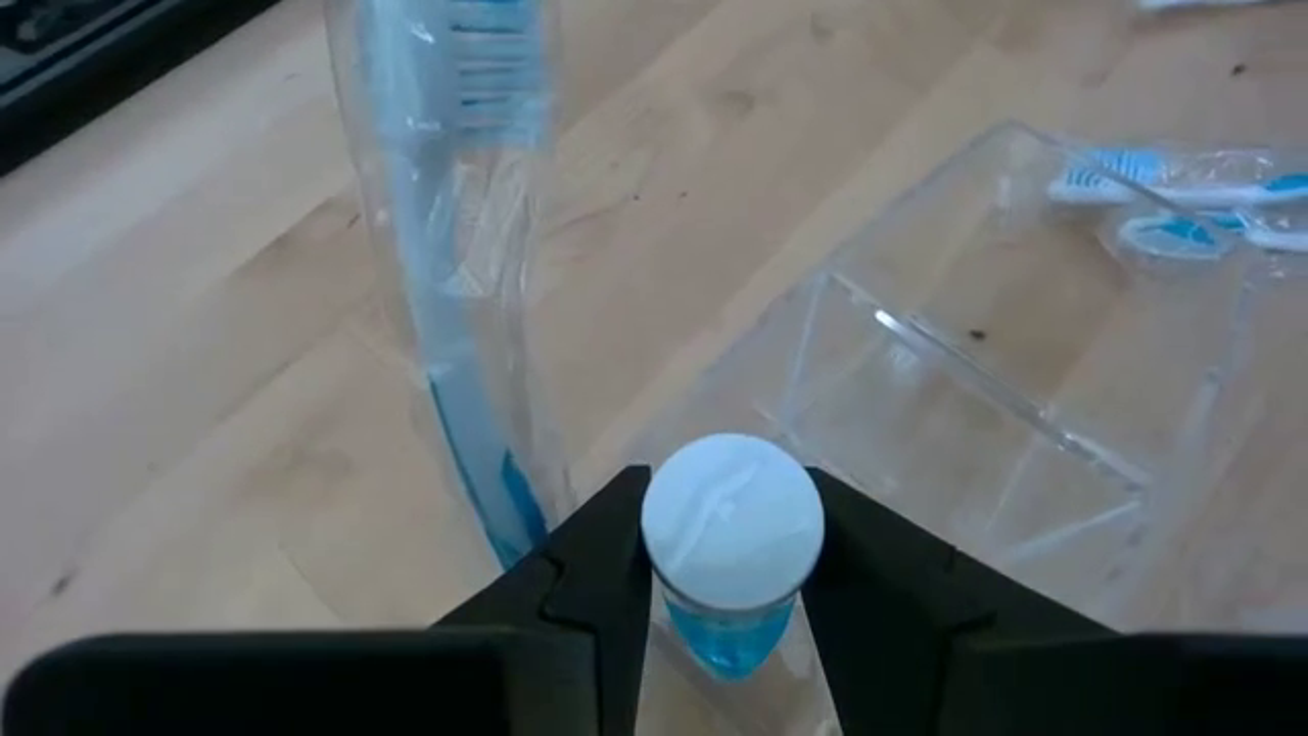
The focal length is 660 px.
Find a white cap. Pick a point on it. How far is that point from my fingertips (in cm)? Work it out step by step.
Where the fingertips would meet: at (721, 490), depth ≈ 11.0 cm
White cap: at (730, 524), depth ≈ 8.0 cm
Ahead = object depth − fingertip depth = 8.0 − 11.0 = -3.0 cm
Right of the fingertips ≈ -0.1 cm
Down from the fingertips ≈ -0.1 cm
Distance = √(ahead² + right² + down²) = √((-3.0)² + (-0.1)² + (-0.1)²) = 3.0 cm
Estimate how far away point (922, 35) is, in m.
0.244
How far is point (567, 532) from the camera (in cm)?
8.0
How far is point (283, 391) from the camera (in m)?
0.204
